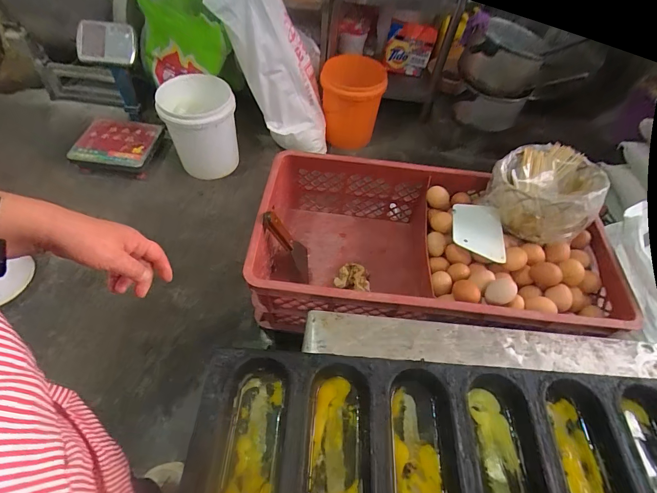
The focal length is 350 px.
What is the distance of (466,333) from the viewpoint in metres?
0.522

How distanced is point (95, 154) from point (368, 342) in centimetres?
157.0

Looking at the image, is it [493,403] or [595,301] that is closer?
[493,403]

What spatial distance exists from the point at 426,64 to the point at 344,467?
2314 mm

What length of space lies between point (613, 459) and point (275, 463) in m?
0.394

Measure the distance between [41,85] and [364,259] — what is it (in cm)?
194.0

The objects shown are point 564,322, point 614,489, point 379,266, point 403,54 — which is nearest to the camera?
point 614,489

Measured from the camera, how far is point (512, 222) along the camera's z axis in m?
0.670

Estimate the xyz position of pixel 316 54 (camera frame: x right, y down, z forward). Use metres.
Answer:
(-0.065, -1.040, 1.902)

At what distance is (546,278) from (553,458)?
1.068 feet

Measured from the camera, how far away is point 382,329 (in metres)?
0.512

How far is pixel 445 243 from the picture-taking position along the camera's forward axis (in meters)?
0.704

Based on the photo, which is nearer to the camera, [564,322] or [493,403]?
[493,403]

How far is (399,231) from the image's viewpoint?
85.2 centimetres

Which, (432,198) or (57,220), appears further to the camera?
(432,198)

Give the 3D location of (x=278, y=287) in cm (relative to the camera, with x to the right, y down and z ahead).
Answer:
(-7.9, 6.5, 56.0)

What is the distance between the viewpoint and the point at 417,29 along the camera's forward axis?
2.270 m

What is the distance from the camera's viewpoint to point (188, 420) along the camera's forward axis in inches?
44.37

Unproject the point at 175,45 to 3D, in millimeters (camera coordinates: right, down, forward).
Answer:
(-555, -731, 1278)

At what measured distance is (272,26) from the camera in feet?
3.793

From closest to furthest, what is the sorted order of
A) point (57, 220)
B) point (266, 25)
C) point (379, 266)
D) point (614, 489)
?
point (57, 220)
point (614, 489)
point (379, 266)
point (266, 25)

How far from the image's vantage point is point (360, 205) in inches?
33.80

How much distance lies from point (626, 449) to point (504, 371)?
0.475 ft
